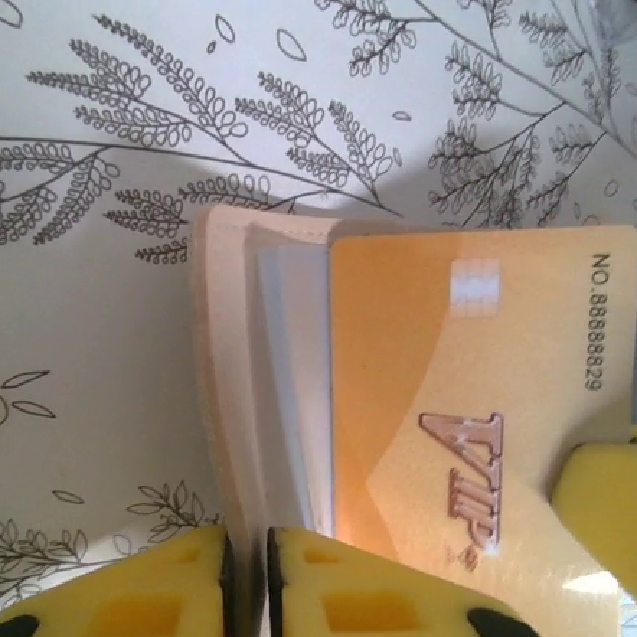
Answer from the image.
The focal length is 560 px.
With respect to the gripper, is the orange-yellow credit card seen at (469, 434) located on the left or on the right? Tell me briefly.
Right.
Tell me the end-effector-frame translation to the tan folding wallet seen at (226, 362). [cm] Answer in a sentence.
The tan folding wallet seen at (226, 362) is 0.5 centimeters to the left, 2.7 centimeters up and 1.6 centimeters forward.
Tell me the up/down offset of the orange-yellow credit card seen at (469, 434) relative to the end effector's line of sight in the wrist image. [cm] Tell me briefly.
Nudge it 1.1 centimeters up.
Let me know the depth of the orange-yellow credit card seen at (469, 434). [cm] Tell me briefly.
Approximately 10.6 centimeters.
